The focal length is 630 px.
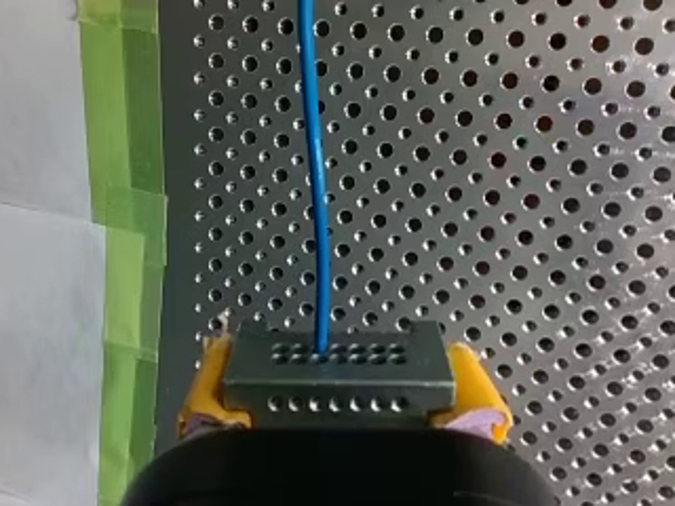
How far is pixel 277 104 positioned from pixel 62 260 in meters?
0.184

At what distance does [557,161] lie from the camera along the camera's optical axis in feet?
1.097

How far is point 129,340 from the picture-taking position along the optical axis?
1.388 ft

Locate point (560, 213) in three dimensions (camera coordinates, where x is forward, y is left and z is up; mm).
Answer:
(341, -118, 21)

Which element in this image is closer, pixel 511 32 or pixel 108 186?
pixel 511 32

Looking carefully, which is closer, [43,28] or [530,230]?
[530,230]

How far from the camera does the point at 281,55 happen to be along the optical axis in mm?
351

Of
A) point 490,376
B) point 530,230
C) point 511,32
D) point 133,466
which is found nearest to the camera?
point 511,32

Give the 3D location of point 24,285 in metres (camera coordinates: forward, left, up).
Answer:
(0.437, 0.216, -0.023)

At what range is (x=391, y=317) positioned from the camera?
378mm

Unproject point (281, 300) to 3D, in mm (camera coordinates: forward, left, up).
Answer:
(391, 35, -29)

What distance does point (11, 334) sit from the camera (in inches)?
17.82

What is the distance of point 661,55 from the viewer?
312mm

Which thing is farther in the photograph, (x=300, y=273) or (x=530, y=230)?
(x=300, y=273)

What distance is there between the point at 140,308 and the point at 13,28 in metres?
0.186

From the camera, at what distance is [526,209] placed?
1.130 ft

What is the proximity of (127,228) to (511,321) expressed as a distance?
24.2cm

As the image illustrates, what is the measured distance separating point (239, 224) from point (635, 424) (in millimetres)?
257

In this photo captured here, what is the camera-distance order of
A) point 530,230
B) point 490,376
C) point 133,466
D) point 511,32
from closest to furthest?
point 511,32 < point 530,230 < point 490,376 < point 133,466

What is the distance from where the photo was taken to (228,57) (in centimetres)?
35.8

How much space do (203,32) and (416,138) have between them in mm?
133

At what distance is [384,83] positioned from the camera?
343mm

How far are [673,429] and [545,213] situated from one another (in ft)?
0.471
